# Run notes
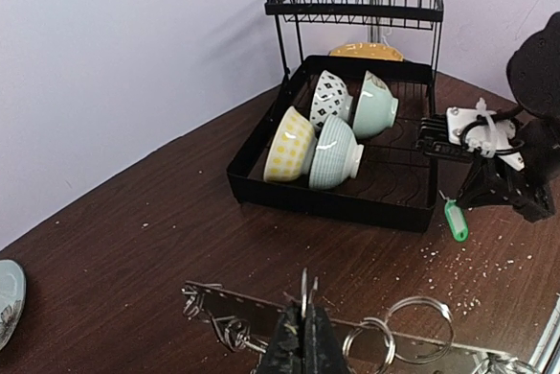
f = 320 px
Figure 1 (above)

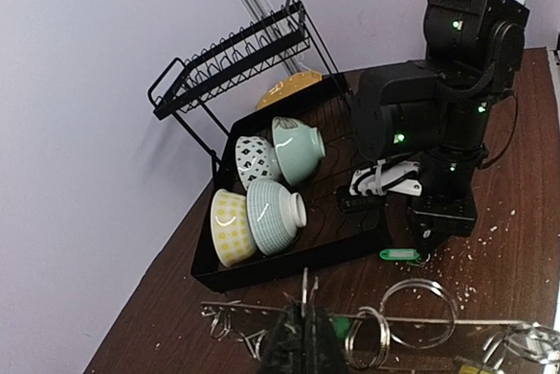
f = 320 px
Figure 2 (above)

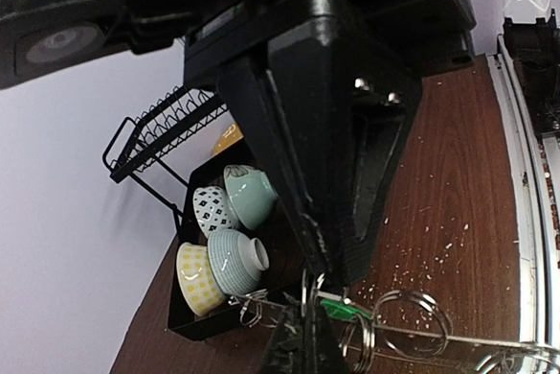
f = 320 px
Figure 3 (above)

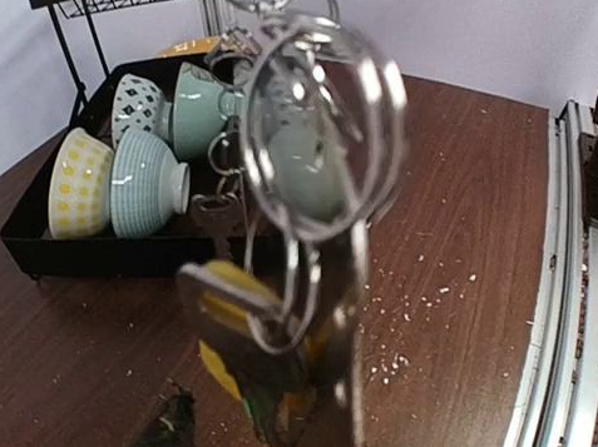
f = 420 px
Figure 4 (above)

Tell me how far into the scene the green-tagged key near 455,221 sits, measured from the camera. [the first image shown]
31.8 centimeters
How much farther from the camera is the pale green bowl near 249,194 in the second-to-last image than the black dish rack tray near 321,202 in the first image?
9.5 centimeters
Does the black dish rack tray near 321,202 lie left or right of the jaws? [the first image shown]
Right
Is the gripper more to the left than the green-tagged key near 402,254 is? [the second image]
Yes
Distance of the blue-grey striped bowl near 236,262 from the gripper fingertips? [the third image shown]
34.1 centimeters
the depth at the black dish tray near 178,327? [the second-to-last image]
39.9 centimeters
